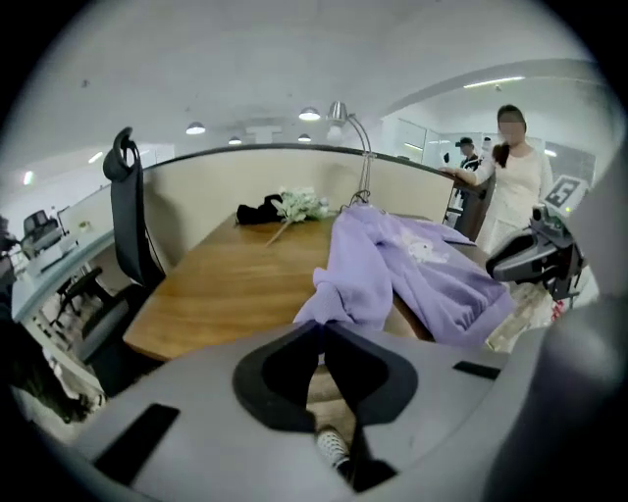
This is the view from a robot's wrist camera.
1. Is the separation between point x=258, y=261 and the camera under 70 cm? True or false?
True.
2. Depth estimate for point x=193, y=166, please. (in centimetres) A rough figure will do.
Around 48 cm.
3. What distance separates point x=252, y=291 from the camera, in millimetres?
Around 225 mm.
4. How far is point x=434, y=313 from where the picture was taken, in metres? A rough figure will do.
Around 0.16 m.
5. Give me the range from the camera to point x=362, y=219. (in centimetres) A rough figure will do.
Around 48 cm.
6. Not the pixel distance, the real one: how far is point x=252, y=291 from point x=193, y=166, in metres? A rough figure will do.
Around 0.66 m.
